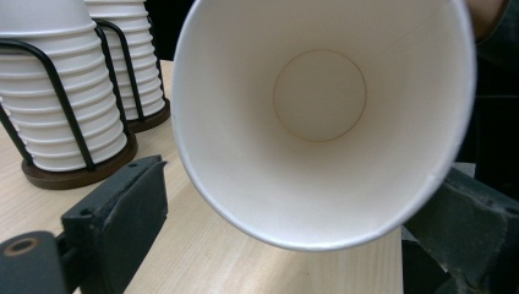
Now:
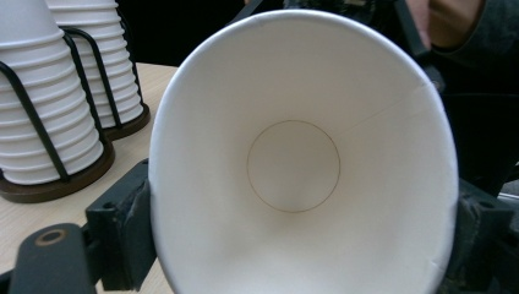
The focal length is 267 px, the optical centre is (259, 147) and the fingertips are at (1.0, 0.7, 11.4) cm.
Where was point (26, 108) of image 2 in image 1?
[59, 96]
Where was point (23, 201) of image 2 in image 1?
[51, 187]
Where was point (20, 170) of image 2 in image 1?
[49, 157]
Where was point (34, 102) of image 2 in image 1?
[67, 90]
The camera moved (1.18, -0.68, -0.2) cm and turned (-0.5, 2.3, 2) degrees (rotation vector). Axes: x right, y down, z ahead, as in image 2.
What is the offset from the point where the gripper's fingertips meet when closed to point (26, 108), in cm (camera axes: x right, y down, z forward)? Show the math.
Same point in image 1: (59, 96)
Lens distortion: small
With the camera's turn undone = (59, 96) rotated by (0.5, -2.3, -2) degrees = (40, 99)
Disparity in x = 40 − 26 = 14 px
Pixels from centre = 40 − 259 = -219 px
Depth = (focal length × move right − pixels from centre × move ahead) ÷ disparity = (267 × 1.18 − (-219) × (-0.2)) ÷ 14 = (315.06 − 43.8) ÷ 14 = 271.26 ÷ 14 = 19.4 cm
Right of the camera ≈ -17.2 cm
Down from the camera ≈ -2.9 cm
Offset = (right, down, depth) − fingertips = (-17.2, -2.9, 19.4) − (1.0, 0.7, 11.4) = (-18.2, -3.6, 8.0) cm
Between the fingers? no
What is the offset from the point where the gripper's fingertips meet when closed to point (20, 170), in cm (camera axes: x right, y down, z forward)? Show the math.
Same point in image 1: (49, 157)
Lens distortion: small
With the camera's turn undone = (49, 157) rotated by (0.5, -2.3, -2) degrees = (32, 163)
Disparity in x = 32 − 20 = 12 px
Pixels from centre = 32 − 259 = -227 px
Depth = (focal length × move right − pixels from centre × move ahead) ÷ disparity = (267 × 1.18 − (-227) × (-0.2)) ÷ 12 = (315.06 − 45.4) ÷ 12 = 269.66 ÷ 12 = 22.5 cm
Right of the camera ≈ -20.4 cm
Down from the camera ≈ 2.0 cm
Offset = (right, down, depth) − fingertips = (-20.4, 2.0, 22.5) − (1.0, 0.7, 11.4) = (-21.4, 1.3, 11.1) cm
Between the fingers? no
